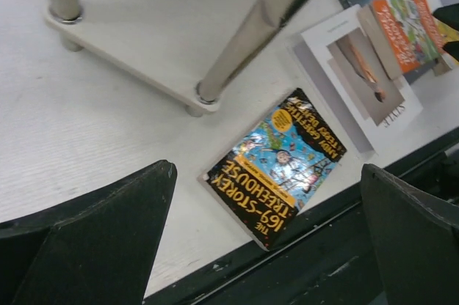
To tap the white book near (383, 107) on the edge farthest from the gripper, which edge should the gripper aim for, left or right as seen by the camera? right
Suppose a hand presses on the camera-view right side of the white book near (383, 107) and shoves it sideways; will the white book near (383, 107) go toward the gripper or away from the gripper? toward the gripper
